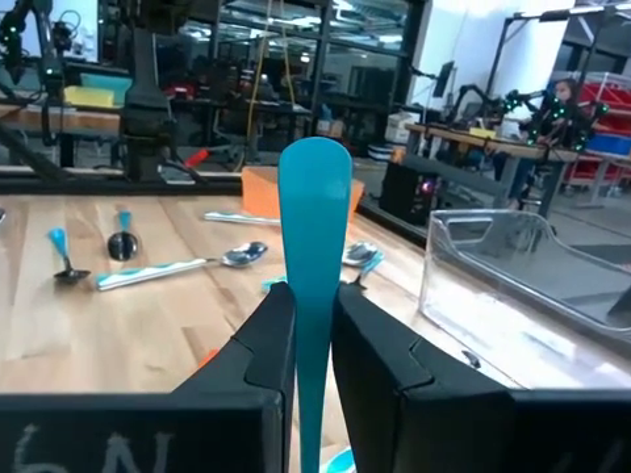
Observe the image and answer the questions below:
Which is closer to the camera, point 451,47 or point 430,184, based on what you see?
point 430,184

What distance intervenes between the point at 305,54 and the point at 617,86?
11.267 feet

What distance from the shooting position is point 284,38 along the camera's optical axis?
4.76 metres

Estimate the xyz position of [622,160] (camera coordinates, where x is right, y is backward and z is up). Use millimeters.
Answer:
(3143, -4637, 779)

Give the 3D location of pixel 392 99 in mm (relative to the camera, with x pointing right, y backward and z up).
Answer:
(929, -5339, 1690)

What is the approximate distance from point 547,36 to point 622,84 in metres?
1.69

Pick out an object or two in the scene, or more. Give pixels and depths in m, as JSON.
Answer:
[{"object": "teal spoon handle", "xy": [316, 196], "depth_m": 0.095}]

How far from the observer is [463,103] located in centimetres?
391.2

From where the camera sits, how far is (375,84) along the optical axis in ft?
17.37

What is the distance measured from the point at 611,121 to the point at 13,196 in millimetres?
5866

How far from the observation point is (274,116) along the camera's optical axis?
4.69 m

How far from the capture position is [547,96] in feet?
10.85

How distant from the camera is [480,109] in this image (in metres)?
3.64

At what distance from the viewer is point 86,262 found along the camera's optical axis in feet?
1.48

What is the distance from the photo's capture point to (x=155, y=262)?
48.2 cm

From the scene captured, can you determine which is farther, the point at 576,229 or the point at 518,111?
the point at 576,229

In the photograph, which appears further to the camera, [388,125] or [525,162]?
[388,125]

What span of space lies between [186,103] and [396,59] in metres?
2.66
